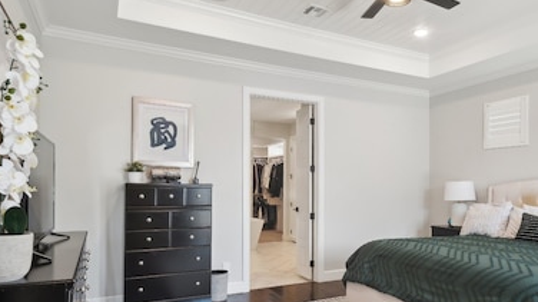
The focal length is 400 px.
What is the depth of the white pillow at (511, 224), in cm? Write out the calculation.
Endpoints: (519, 206), (509, 238)
True size ≈ 33.7 cm
Size in the image = √((519 - 509)² + (238 - 206)²) = 34 px
Depth = focal length · true size / size in the image = 400 · 33.7 / 34 = 396.5 cm
